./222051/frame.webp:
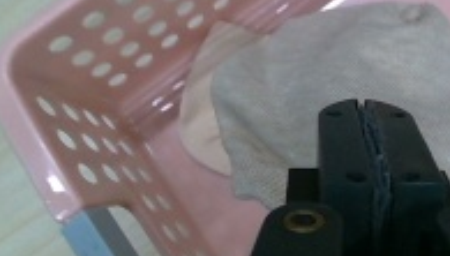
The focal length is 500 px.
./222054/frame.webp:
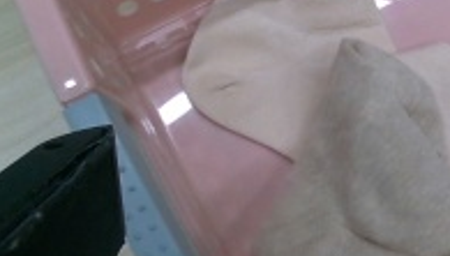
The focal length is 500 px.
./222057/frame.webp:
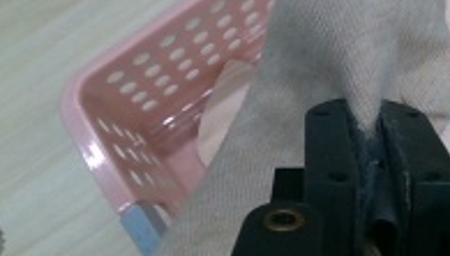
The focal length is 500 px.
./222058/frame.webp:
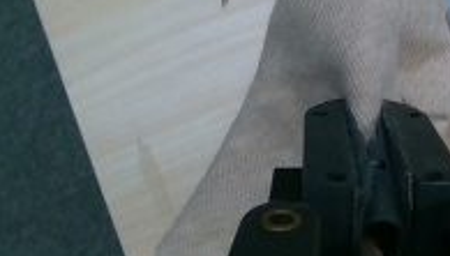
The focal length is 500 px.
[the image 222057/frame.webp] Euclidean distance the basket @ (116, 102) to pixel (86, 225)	9 centimetres.
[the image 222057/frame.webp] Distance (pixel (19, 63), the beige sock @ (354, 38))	30 centimetres.
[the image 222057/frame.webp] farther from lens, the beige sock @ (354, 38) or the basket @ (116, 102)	The basket.
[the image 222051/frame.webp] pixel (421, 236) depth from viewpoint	8 centimetres.
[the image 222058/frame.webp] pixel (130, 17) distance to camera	32 centimetres.
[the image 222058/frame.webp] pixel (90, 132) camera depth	32 centimetres.
